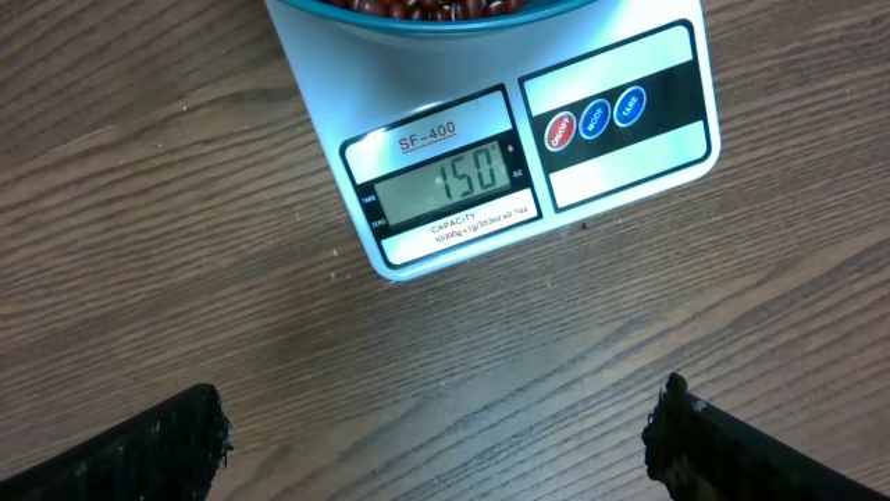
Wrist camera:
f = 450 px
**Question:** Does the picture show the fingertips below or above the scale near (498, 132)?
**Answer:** The fingertips appear below the scale near (498, 132) in the picture.

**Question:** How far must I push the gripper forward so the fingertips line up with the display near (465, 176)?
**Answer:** It's 10.5 cm.

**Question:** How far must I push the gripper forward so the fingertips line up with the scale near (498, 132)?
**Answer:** It's 10.9 cm.

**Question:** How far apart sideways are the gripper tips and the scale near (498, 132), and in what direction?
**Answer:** Best guess: 2.1 cm right.

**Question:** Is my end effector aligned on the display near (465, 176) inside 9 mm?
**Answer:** No.

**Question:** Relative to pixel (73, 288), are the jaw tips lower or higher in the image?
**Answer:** The jaw tips are lower in the image.

